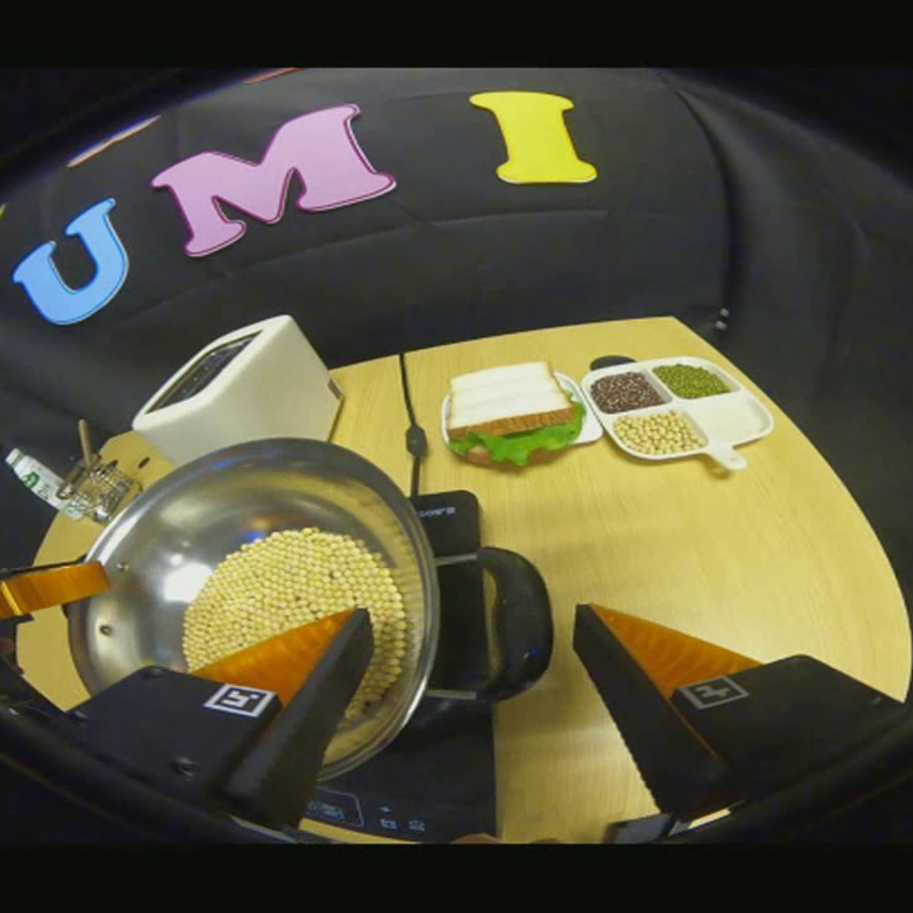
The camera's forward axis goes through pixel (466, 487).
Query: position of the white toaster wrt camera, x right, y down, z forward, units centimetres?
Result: (-17.4, -8.9, 26.9)
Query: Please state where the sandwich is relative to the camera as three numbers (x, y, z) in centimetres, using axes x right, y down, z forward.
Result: (3.3, -6.1, 26.5)
